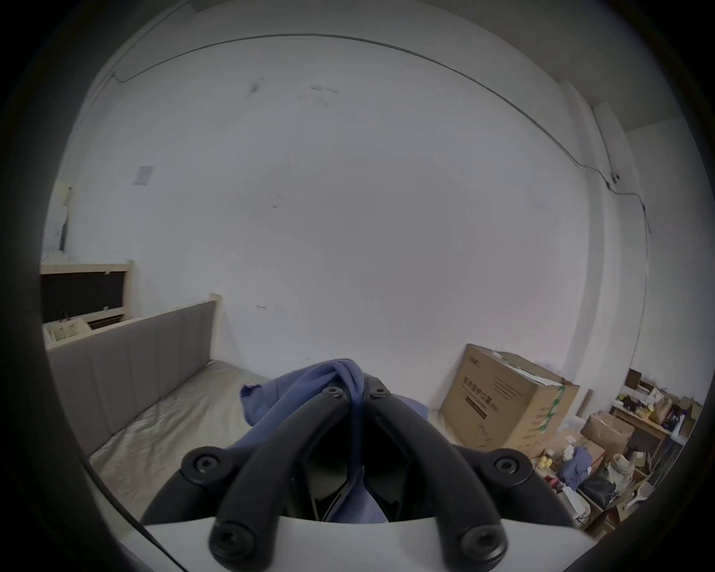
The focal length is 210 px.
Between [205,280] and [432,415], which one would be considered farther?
[432,415]

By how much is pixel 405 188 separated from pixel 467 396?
125.3cm

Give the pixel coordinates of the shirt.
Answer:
(302, 390)

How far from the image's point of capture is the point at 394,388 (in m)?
1.170

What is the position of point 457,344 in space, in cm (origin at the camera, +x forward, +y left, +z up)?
(118.8, -61.7, -35.8)

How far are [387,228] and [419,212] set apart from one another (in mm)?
212

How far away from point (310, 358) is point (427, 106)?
1.794 meters

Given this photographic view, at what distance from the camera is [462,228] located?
1127 mm

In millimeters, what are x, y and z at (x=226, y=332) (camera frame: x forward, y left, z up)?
(1051, 759, -266)

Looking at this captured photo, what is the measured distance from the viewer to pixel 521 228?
3.804ft

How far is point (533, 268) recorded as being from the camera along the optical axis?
1.193 m

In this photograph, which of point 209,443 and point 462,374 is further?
point 462,374

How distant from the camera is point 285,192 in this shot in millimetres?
1031

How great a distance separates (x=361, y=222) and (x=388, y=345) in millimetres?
689

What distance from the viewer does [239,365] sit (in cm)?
106.9

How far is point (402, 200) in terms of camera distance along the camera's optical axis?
1.087 metres

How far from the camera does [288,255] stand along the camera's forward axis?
1.061 m
